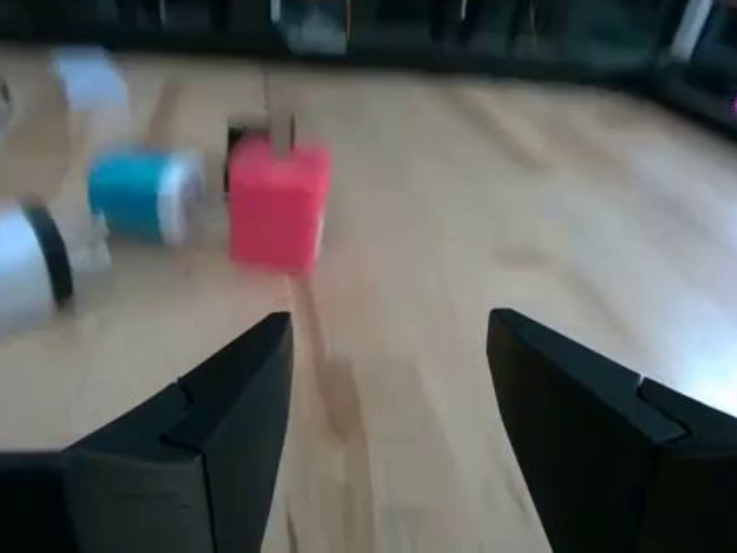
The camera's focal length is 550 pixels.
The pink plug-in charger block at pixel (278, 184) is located 89 millimetres from the end effector's fingertips.
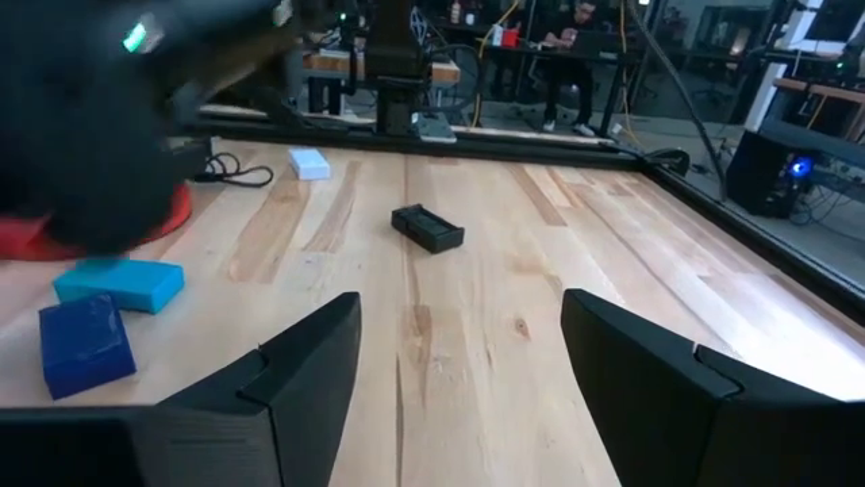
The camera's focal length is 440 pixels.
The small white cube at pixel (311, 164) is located 420 millimetres from the end effector's fingertips.
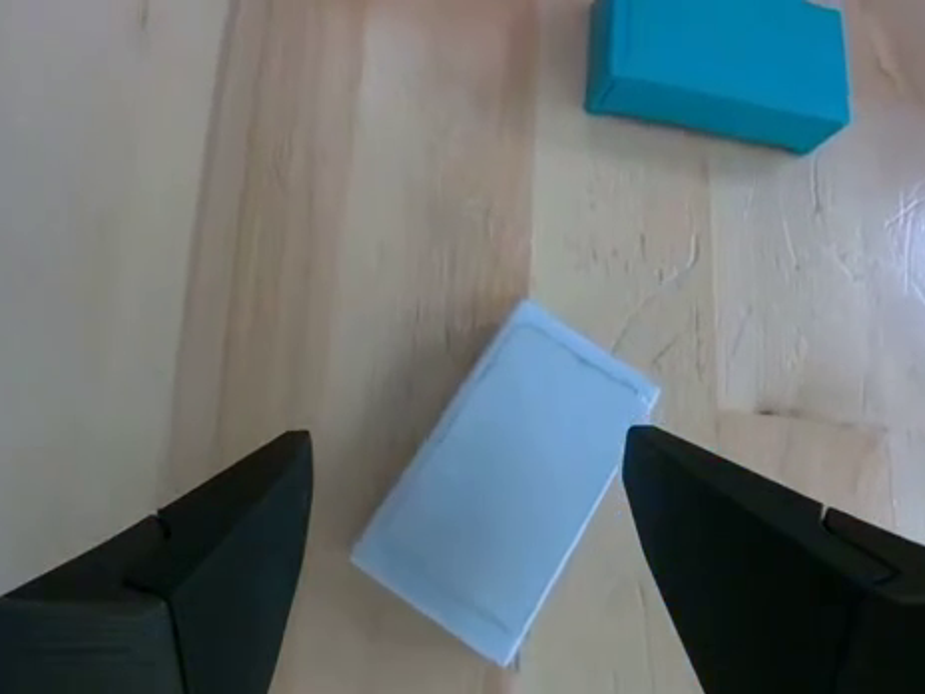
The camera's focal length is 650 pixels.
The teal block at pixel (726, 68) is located 116 millimetres from the end effector's fingertips.
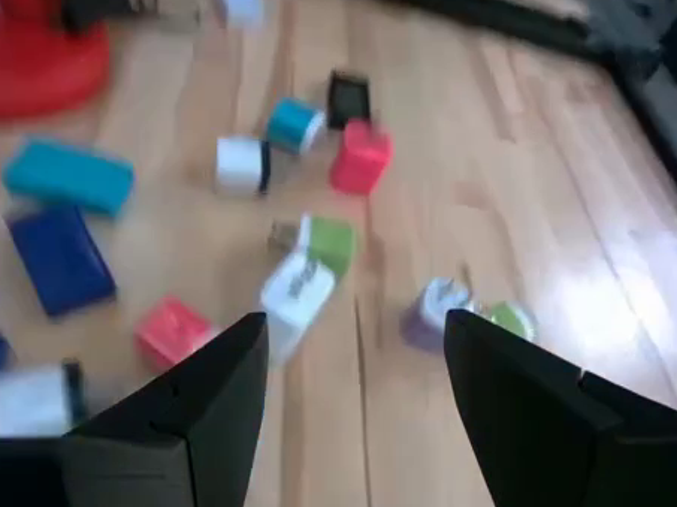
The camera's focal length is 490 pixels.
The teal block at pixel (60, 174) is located 241 millimetres from the end effector's fingertips.
